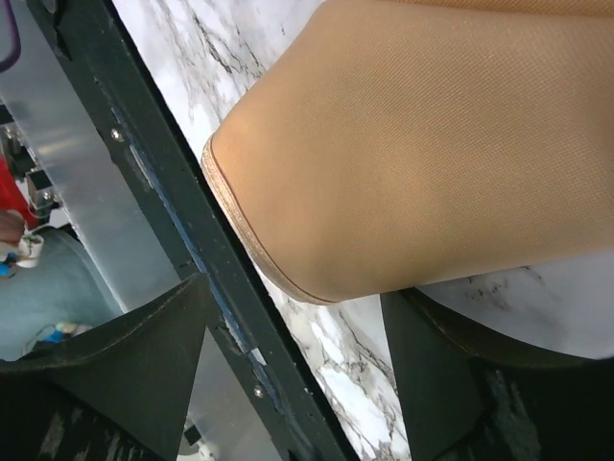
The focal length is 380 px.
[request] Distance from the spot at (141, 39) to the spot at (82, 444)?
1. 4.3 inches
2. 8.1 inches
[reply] 2
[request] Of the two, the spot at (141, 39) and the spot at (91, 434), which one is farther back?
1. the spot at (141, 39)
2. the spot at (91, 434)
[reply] 1
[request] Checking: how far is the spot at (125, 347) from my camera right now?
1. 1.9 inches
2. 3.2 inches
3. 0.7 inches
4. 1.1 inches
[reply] 2
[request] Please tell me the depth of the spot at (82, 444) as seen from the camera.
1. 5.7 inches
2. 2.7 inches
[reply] 2
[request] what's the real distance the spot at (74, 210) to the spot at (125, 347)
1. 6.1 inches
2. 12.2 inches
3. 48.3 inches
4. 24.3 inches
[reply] 4
